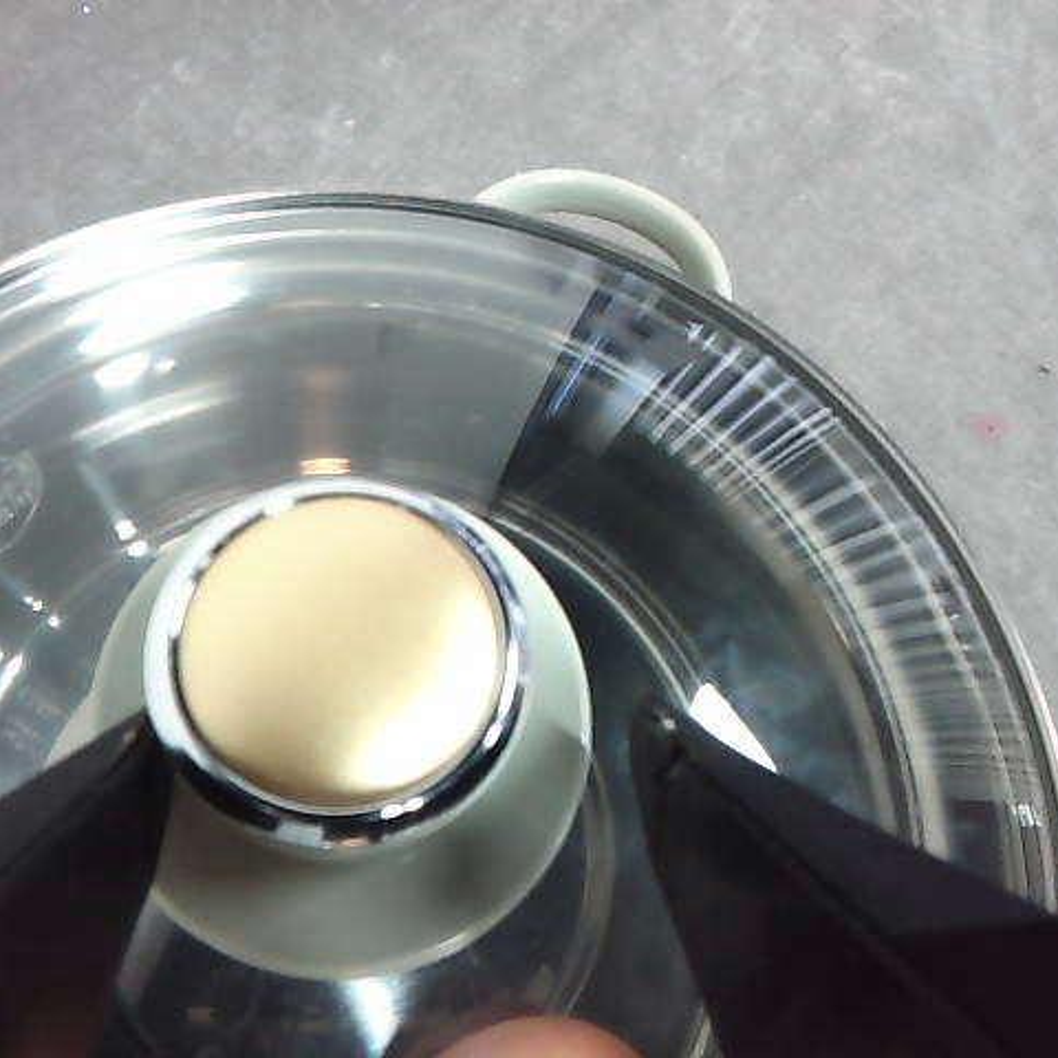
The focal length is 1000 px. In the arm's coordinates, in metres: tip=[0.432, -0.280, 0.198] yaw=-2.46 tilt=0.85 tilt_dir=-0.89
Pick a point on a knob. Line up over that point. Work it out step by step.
Knob: at (344, 649)
Where the gripper would land: (401, 732)
Gap right in the picture ≈ -0.006 m
Gap up in the picture ≈ 0.006 m
Picture right, in the arm's axes = (cos(yaw), sin(yaw)) = (cos(-2.46), sin(-2.46)) = (-0.777, -0.630)
Picture up, in the arm's axes = (-sin(yaw), cos(yaw)) = (0.630, -0.777)
Move = gap right × picture right + gap up × picture up = -0.006 × (-0.777, -0.630) + 0.006 × (0.630, -0.777) = (0.008, -0.001) m
Target = tip + move = (0.432, -0.280) + (0.008, -0.001) = (0.440, -0.281) m
Length of the move = √(0.008² + (-0.001)²) = 0.008 m
Lined up before moving (within 0.02 m)? 0.008 < 0.02, so yes
